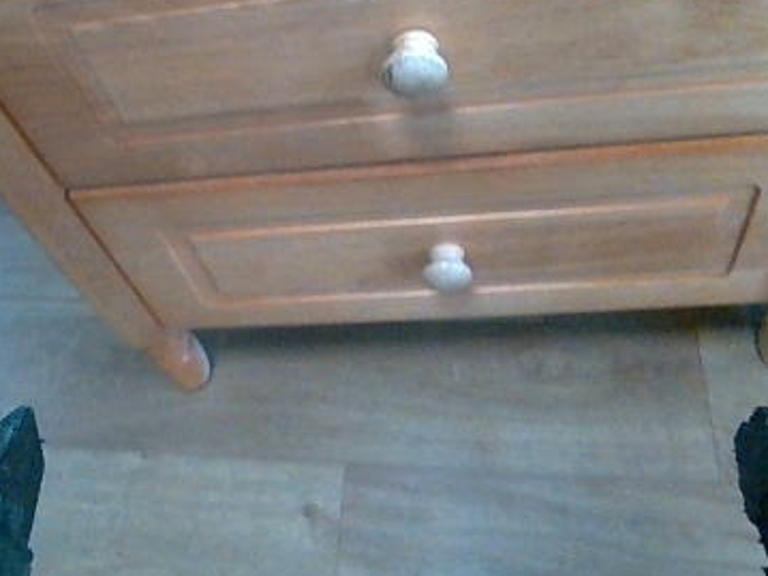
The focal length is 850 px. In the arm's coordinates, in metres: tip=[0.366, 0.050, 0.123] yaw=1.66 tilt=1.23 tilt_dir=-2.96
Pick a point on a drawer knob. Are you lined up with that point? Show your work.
Drawer knob: at (413, 71)
Going straight down, the gripper lands: below the image
Offset right in the image ≈ 0.003 m
Offset up in the image ≈ 0.206 m
Image right, in the arm's axes = (cos(yaw), sin(yaw)) = (cos(1.66), sin(1.66)) = (-0.089, 0.996)
Image up, in the arm's axes = (-sin(yaw), cos(yaw)) = (-0.996, -0.089)
Move = offset right × image right + offset up × image up = 0.003 × (-0.089, 0.996) + 0.206 × (-0.996, -0.089) = (-0.205, -0.015) m
Goal = tip + move = (0.366, 0.050) + (-0.205, -0.015) = (0.161, 0.035) m
Length of the move = √((-0.205)² + (-0.015)²) = 0.206 m
Lined up (within 0.02 m)? 0.206 ≥ 0.02, so no
